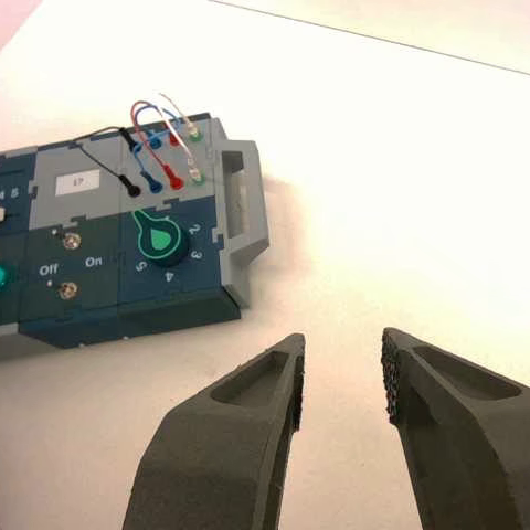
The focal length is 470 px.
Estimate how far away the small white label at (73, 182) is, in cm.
51.1
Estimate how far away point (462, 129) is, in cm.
57.2
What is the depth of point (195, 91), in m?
0.641
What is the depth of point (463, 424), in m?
0.083
